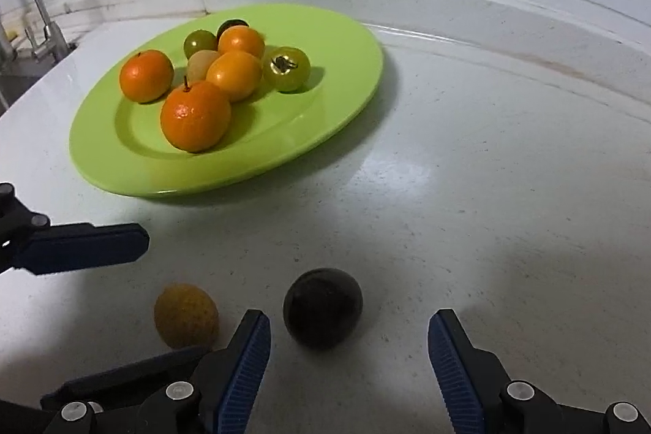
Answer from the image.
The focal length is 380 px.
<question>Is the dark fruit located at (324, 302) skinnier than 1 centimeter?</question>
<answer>Nope</answer>
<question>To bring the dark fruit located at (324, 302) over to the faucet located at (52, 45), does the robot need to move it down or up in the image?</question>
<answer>up</answer>
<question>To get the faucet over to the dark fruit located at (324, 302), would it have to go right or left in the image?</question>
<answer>right</answer>
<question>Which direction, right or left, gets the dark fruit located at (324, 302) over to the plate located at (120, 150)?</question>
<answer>left</answer>
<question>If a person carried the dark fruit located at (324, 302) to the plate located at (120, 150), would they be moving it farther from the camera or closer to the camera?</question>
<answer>farther</answer>
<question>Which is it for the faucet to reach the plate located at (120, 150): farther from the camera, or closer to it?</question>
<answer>closer</answer>
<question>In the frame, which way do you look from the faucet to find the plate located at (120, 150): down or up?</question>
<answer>down</answer>
